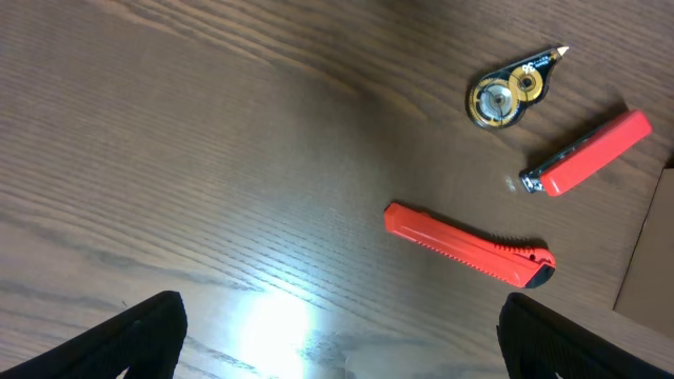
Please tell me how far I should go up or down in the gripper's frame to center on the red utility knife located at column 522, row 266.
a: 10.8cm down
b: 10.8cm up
a: 10.8cm down
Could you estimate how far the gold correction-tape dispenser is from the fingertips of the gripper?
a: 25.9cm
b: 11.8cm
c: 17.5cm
a: 25.9cm
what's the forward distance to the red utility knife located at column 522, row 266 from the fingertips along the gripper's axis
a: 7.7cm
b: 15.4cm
b: 15.4cm
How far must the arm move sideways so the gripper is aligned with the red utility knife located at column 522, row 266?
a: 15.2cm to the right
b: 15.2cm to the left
a: 15.2cm to the right
